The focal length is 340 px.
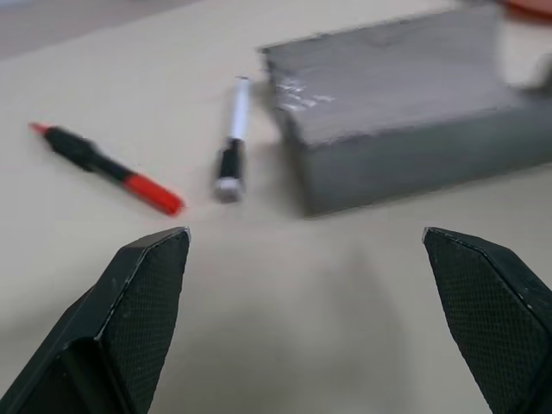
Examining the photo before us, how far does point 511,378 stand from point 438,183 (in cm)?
11.9

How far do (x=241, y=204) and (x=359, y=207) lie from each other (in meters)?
0.060

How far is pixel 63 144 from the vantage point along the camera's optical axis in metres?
0.208

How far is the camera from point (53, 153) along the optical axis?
0.224m

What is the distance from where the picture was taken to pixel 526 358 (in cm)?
6.0

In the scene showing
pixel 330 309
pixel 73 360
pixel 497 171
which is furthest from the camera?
pixel 497 171

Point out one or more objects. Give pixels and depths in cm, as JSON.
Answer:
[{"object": "markers", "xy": [108, 168], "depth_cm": 19.2}, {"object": "case", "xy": [397, 129], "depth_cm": 14.4}]

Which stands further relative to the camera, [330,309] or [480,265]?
[330,309]

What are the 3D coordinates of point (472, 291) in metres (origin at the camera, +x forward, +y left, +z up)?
(0.077, -0.045, -0.019)

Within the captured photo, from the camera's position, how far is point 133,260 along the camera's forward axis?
7.0 centimetres

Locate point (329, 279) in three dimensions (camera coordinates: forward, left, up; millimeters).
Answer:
(140, -22, -29)

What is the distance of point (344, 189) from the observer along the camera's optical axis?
159 millimetres

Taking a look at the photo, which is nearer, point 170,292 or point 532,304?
point 532,304

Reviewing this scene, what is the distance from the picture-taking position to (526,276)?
6.7cm

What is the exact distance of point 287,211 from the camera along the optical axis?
6.68 inches

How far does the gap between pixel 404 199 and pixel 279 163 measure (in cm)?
6.9

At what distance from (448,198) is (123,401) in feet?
0.519

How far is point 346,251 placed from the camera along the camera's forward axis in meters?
0.150
